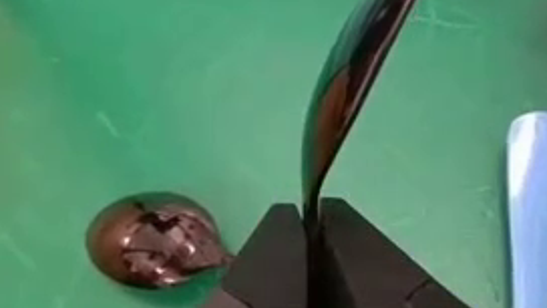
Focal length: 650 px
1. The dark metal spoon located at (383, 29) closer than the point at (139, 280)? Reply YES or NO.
YES
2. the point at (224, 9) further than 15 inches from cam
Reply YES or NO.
NO
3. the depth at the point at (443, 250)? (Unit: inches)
8.2
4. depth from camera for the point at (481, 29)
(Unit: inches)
9.6
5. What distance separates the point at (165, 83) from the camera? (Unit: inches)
10.1
